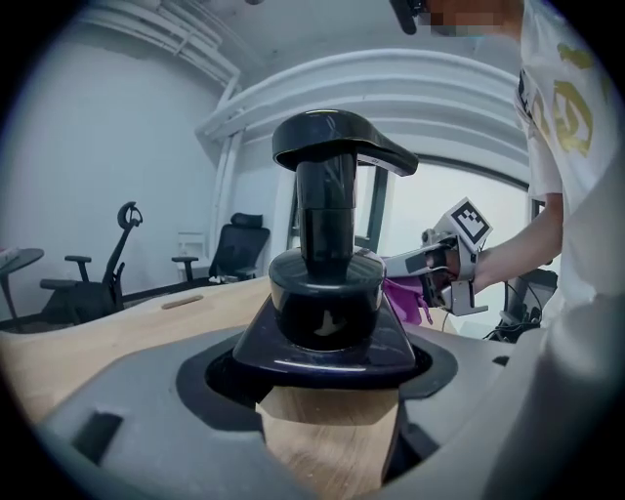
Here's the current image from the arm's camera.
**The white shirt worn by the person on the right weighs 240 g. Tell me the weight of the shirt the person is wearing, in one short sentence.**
The shirt weighs 240 g.

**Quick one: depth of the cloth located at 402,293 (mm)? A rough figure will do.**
Approx. 182 mm.

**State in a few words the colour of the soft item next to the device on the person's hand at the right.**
Purple

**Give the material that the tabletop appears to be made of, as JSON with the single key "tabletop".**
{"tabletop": "wood"}

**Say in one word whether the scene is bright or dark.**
Bright

